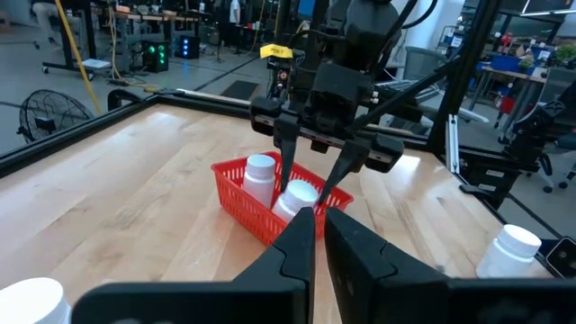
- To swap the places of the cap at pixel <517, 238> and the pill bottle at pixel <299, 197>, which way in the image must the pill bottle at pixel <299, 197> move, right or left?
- Right
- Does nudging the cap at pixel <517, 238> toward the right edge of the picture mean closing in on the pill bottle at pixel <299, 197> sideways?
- No
